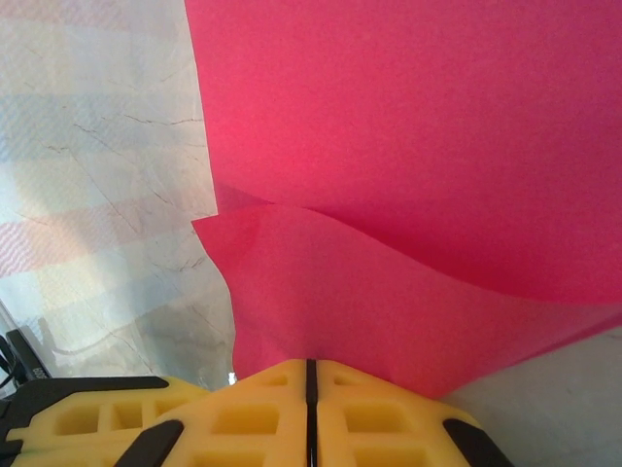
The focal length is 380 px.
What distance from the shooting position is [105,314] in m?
0.190

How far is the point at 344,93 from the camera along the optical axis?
6.9cm

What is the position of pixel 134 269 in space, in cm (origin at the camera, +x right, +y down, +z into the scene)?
(-6.8, 1.4, 15.1)

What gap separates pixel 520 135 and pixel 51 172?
0.679 ft

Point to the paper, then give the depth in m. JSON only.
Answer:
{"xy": [418, 147], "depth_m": 0.062}

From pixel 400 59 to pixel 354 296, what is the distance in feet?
0.146

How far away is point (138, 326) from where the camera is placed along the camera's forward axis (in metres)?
0.165

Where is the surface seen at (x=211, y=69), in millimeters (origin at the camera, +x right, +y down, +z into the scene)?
(-22, -39, 90)

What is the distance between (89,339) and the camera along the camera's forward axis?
22.2 centimetres

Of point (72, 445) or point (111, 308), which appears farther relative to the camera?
point (111, 308)

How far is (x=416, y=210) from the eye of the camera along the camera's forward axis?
0.215ft

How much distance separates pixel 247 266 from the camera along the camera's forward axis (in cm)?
9.9

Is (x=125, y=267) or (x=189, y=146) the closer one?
(x=189, y=146)

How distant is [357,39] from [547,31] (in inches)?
1.12

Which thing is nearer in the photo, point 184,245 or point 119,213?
point 184,245

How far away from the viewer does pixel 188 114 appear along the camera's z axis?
3.97 inches

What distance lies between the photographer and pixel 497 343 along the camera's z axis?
0.061 m
